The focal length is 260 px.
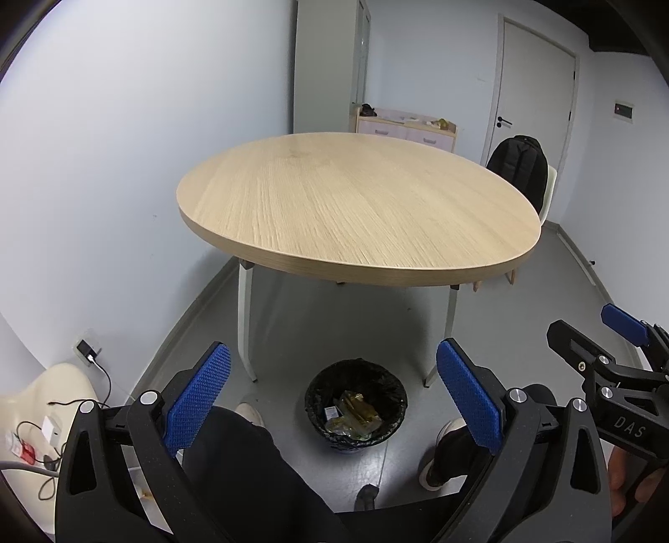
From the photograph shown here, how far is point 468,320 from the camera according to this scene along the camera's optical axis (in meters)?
1.154

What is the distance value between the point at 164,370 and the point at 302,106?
1.686 metres

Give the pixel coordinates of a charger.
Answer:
[85,348]

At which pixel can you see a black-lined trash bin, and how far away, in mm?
[355,404], 731 mm

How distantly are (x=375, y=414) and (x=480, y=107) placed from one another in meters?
2.574

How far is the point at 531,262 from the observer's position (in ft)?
5.238

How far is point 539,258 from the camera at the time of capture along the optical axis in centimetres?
165.2

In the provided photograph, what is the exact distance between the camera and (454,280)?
0.833 ft

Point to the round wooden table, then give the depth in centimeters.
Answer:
[355, 205], 34.7 centimeters

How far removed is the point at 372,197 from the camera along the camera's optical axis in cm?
37.1

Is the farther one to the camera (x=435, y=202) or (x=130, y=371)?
(x=130, y=371)

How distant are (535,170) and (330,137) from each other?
3.193ft

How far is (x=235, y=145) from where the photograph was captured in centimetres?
109.4

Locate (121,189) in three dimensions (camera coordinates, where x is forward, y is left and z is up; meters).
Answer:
(0.556, 0.644, 0.262)

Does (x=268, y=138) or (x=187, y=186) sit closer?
(x=187, y=186)

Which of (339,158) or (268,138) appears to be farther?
(268,138)

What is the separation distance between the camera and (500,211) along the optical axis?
383 millimetres

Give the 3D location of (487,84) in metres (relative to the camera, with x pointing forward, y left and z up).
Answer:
(1.551, -1.444, 1.765)

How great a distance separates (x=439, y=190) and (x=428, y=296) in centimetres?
94.6

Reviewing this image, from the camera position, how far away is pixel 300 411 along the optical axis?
2.645 ft
